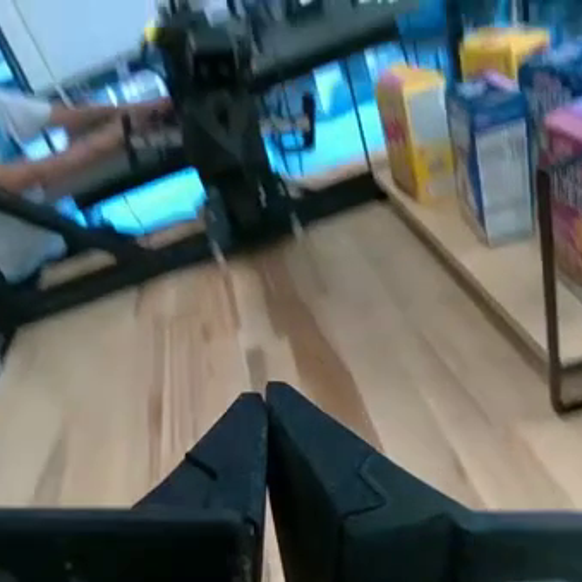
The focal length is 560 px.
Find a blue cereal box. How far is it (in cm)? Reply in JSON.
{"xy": [486, 109], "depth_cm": 41.8}
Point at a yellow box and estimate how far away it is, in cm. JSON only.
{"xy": [498, 48], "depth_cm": 47.2}
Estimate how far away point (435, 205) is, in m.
0.567
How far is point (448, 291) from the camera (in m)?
0.521
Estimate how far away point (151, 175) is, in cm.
104.1
